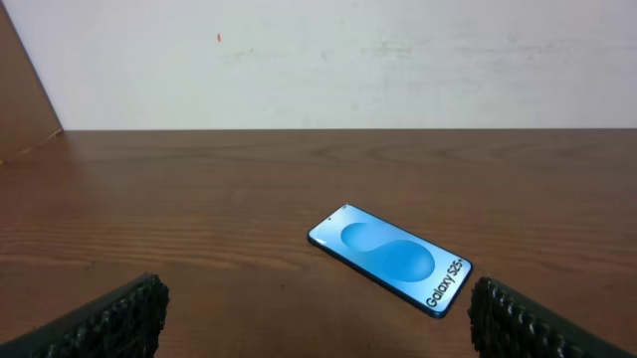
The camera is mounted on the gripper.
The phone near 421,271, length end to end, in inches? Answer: A ruler laid along the phone near 421,271 would read about 6.0 inches.
